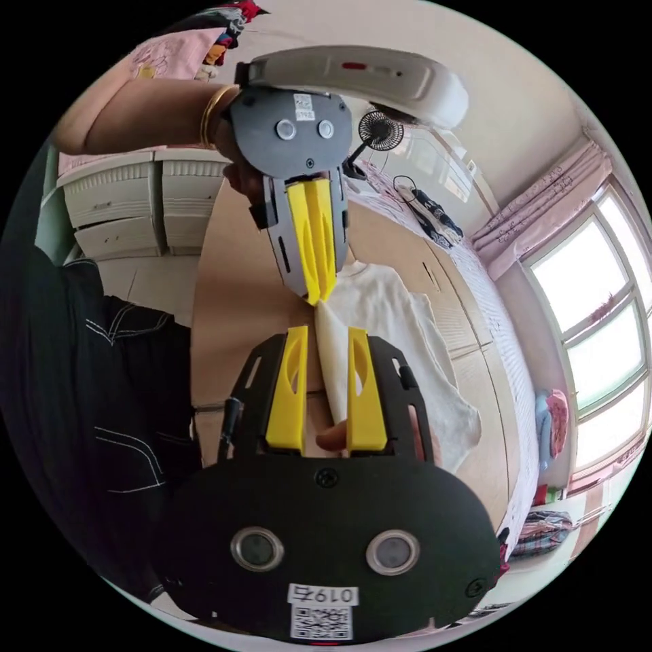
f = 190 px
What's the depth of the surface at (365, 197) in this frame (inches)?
36.5in
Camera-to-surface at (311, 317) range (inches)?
14.6in
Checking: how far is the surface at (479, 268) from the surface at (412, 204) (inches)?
61.8in
